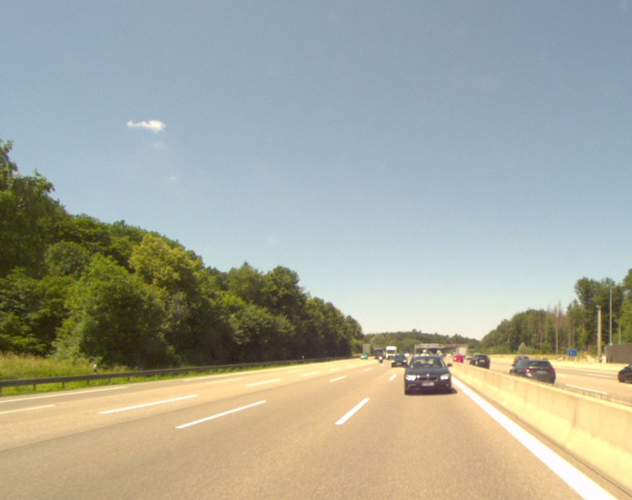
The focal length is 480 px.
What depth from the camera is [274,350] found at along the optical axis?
266ft

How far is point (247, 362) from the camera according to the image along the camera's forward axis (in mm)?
64705

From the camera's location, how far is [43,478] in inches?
293

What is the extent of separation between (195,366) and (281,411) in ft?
128

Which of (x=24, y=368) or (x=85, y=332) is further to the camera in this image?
(x=85, y=332)

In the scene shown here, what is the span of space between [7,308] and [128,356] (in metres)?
15.1

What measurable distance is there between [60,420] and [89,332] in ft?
90.5

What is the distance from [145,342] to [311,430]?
3916 centimetres

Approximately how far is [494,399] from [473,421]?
135 inches

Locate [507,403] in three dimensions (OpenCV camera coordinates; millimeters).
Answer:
(4933, 3846, 11268)

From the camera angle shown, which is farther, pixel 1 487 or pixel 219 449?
pixel 219 449

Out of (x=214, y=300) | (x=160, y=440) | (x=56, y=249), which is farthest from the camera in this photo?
(x=56, y=249)

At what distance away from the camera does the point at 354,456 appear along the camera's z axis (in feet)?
24.0

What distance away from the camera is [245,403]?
17.1m

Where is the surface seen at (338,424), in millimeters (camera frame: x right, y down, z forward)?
(524, 4073, 10981)

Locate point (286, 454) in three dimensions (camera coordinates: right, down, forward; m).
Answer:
(-0.49, 3.44, 7.95)

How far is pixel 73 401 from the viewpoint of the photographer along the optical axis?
21362 millimetres

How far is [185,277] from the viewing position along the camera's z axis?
5502cm

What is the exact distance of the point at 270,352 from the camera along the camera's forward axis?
258 feet

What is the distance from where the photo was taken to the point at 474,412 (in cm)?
1160

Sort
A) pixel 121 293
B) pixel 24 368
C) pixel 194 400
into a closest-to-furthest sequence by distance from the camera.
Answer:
pixel 194 400, pixel 24 368, pixel 121 293

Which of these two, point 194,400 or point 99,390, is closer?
point 194,400

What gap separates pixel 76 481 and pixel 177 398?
1384 centimetres
